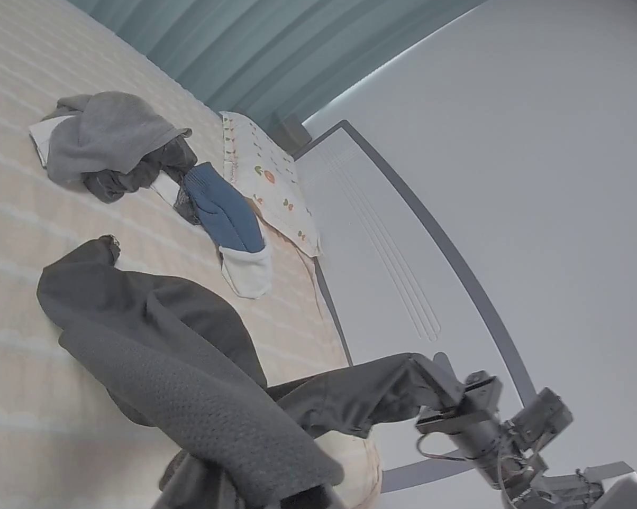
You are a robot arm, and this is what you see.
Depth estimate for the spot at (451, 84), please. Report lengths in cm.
Around 115.8 cm.
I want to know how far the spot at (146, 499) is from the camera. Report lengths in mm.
The spot at (146, 499) sits about 176 mm away.
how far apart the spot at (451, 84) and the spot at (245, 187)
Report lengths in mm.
I get 1110 mm.
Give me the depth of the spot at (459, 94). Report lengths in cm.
110.2 cm, roughly.
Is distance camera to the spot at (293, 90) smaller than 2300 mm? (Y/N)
Y
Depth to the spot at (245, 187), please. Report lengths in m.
0.763 m.
